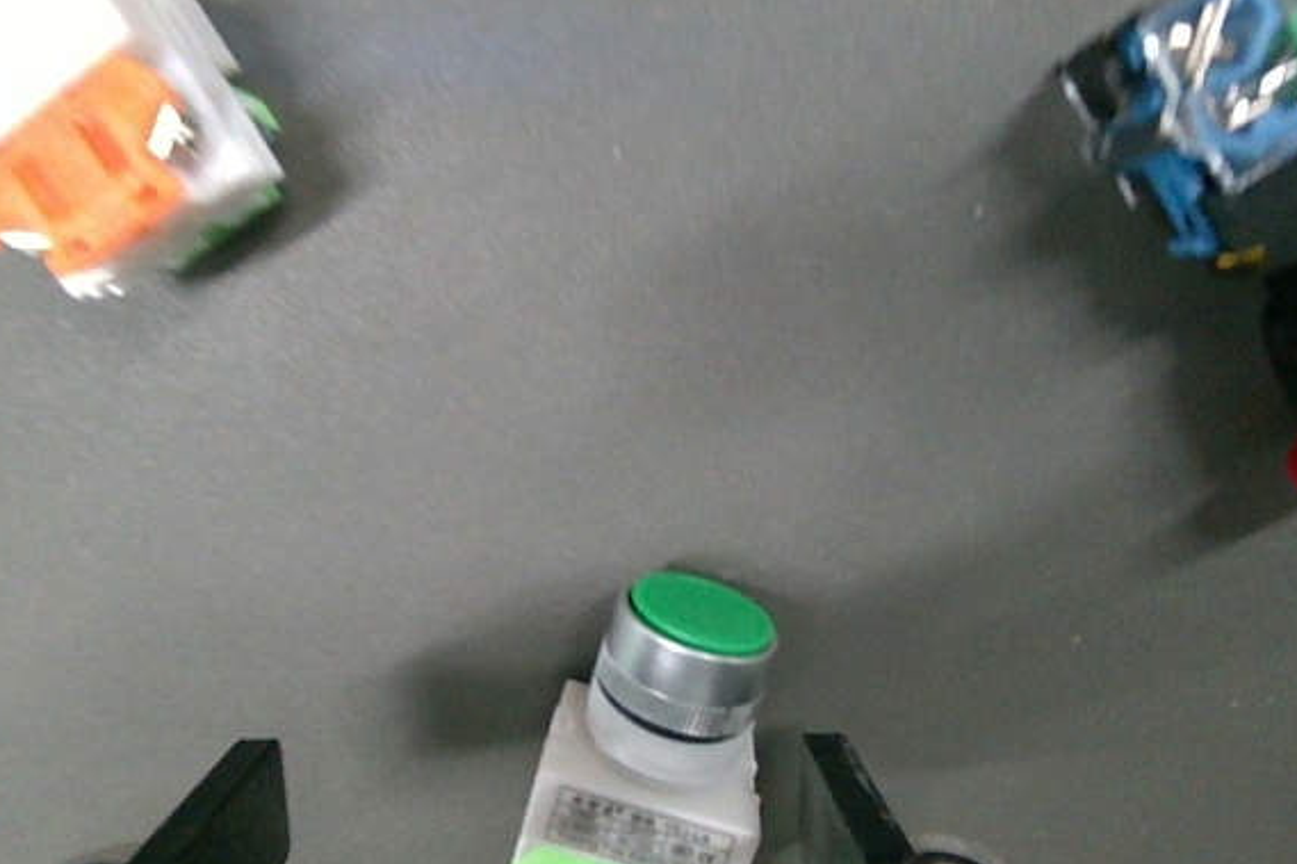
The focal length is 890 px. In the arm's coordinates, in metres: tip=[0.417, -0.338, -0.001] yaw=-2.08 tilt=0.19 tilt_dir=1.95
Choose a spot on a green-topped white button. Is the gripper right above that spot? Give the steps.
Green-topped white button: pixel (653, 780)
Going straight down, the gripper lands at: (546, 795)
Gap right in the picture ≈ 0.021 m
Gap up in the picture ≈ 0.016 m
Picture right, in the arm's axes = (cos(yaw), sin(yaw)) = (cos(-2.08), sin(-2.08)) = (-0.487, -0.873)
Picture up, in the arm's axes = (-sin(yaw), cos(yaw)) = (0.873, -0.487)
Move = gap right × picture right + gap up × picture up = 0.021 × (-0.487, -0.873) + 0.016 × (0.873, -0.487) = (0.004, -0.026) m
Goal = tip + move = (0.417, -0.338) + (0.004, -0.026) = (0.421, -0.364) m
Length of the move = √(0.004² + (-0.026)²) = 0.026 m
Lined up (within 0.02 m)? 0.026 ≥ 0.02, so no
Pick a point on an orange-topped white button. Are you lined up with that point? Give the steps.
Orange-topped white button: pixel (83, 121)
Going straight down, the gripper lands at: (546, 795)
Gap right in the picture ≈ -0.056 m
Gap up in the picture ≈ 0.117 m
Picture right, in the arm's axes = (cos(yaw), sin(yaw)) = (cos(-2.08), sin(-2.08)) = (-0.487, -0.873)
Picture up, in the arm's axes = (-sin(yaw), cos(yaw)) = (0.873, -0.487)
Move = gap right × picture right + gap up × picture up = -0.056 × (-0.487, -0.873) + 0.117 × (0.873, -0.487) = (0.129, -0.008) m
Goal = tip + move = (0.417, -0.338) + (0.129, -0.008) = (0.546, -0.346) m
Length of the move = √(0.129² + (-0.008)²) = 0.129 m
Lined up (within 0.02 m)? 0.129 ≥ 0.02, so no
